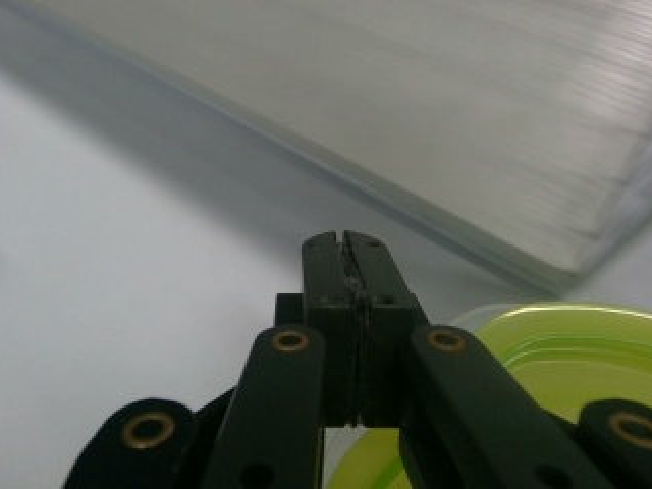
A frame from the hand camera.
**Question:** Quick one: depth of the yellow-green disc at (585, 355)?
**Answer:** 120 mm

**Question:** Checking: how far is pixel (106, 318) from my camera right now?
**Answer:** 165 mm

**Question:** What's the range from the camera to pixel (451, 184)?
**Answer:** 165 mm

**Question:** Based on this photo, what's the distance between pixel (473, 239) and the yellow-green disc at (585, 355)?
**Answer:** 54 mm

